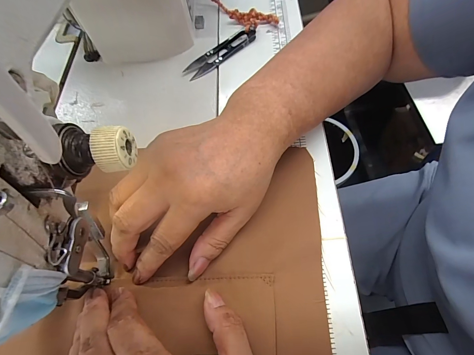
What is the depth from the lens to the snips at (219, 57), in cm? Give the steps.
Opposite edges: (184, 75), (254, 28)
Actual size across the view ≈ 10.0 cm
Size in pixels = √((254 − 184)² + (75 − 28)²) = 84 px
Focal length ≈ 270 px
Depth = focal length × actual size ÷ size in pixels = 270 × 10.0 ÷ 84 = 32.1 cm
